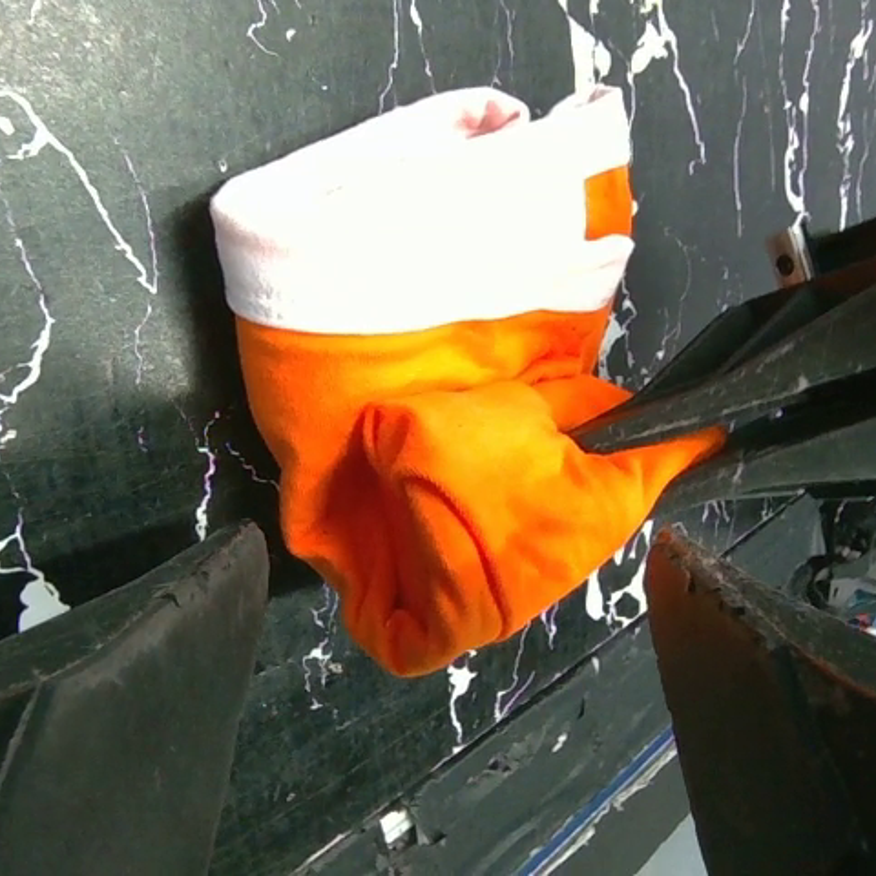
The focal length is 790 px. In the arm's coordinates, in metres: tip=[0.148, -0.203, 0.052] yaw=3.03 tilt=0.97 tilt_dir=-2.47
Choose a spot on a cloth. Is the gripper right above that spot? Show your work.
Cloth: at (424, 245)
Going straight down, the gripper lands at: (453, 539)
Error right in the image ≈ 0.008 m, after correcting for the viewing angle (in raw pixels, the point is left of the landing spot)
Error up in the image ≈ 0.054 m
Image right, in the arm's axes = (cos(yaw), sin(yaw)) = (cos(3.03), sin(3.03)) = (-0.994, 0.111)
Image up, in the arm's axes = (-sin(yaw), cos(yaw)) = (-0.111, -0.994)
Move = error right × image right + error up × image up = 0.008 × (-0.994, 0.111) + 0.054 × (-0.111, -0.994) = (-0.014, -0.053) m
New position = tip + move = (0.148, -0.203) + (-0.014, -0.053) = (0.134, -0.256) m
Length of the move = √((-0.014)² + (-0.053)²) = 0.055 m
Lined up (within 0.02 m)? 0.055 ≥ 0.02, so no
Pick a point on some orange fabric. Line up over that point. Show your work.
Orange fabric: at (455, 515)
Going straight down, the gripper lands at: (453, 539)
Error right in the image ≈ -0.002 m
Error up in the image ≈ 0.006 m
Image right, in the arm's axes = (cos(yaw), sin(yaw)) = (cos(3.03), sin(3.03)) = (-0.994, 0.111)
Image up, in the arm's axes = (-sin(yaw), cos(yaw)) = (-0.111, -0.994)
Move = error right × image right + error up × image up = -0.002 × (-0.994, 0.111) + 0.006 × (-0.111, -0.994) = (0.001, -0.006) m
New position = tip + move = (0.148, -0.203) + (0.001, -0.006) = (0.149, -0.209) m
Length of the move = √(0.001² + (-0.006)²) = 0.006 m
Lined up before the move (within 0.02 m)? 0.006 < 0.02, so yes
